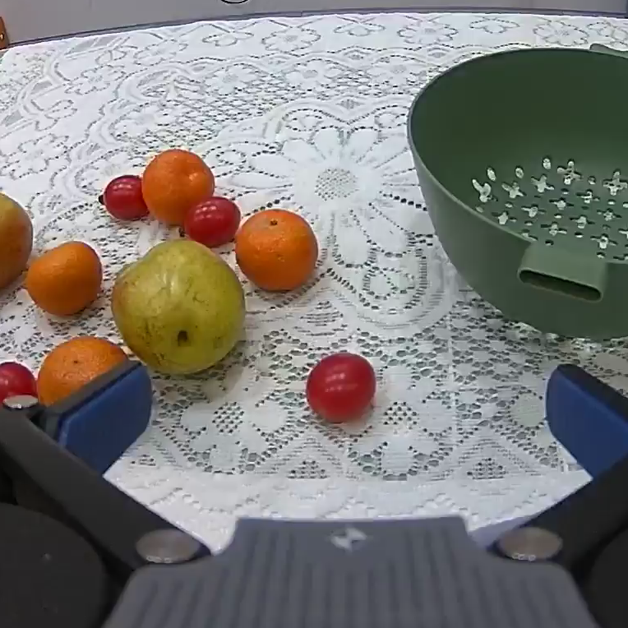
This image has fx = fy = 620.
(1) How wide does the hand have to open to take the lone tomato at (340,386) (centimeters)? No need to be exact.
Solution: Close to 3 cm.
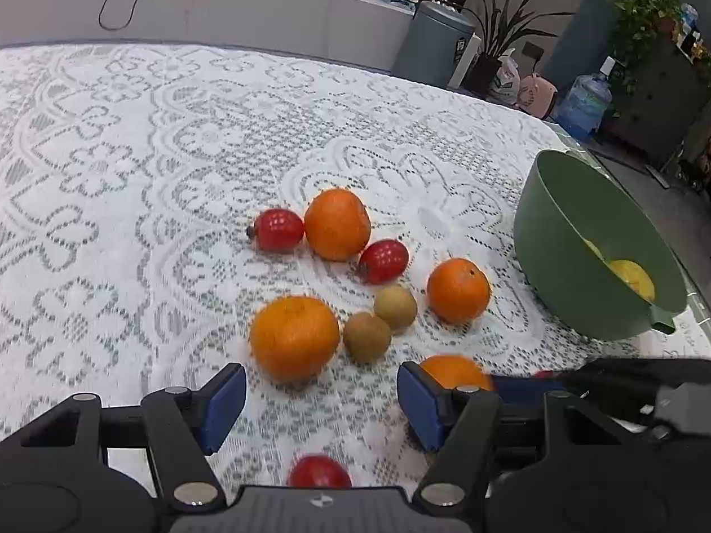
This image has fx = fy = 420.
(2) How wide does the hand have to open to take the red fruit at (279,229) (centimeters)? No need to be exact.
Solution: Close to 3 cm.
